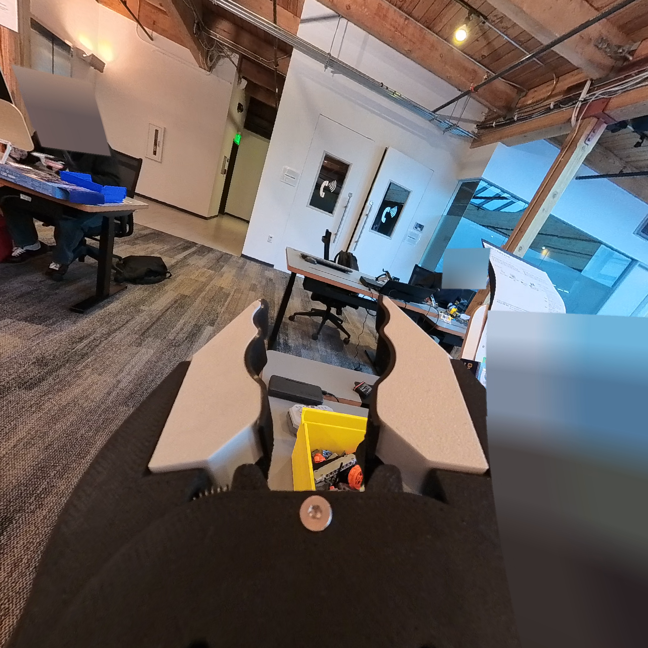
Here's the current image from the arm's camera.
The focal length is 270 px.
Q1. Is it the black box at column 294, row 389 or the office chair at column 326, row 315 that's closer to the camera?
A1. The black box

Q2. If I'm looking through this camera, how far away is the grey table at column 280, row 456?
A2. About 0.48 metres

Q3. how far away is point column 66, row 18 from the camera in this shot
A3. About 4.45 metres

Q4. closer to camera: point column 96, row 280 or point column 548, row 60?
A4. Point column 96, row 280

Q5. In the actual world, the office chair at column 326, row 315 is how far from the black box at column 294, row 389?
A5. About 2.28 metres

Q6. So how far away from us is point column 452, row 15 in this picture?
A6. About 2.93 metres

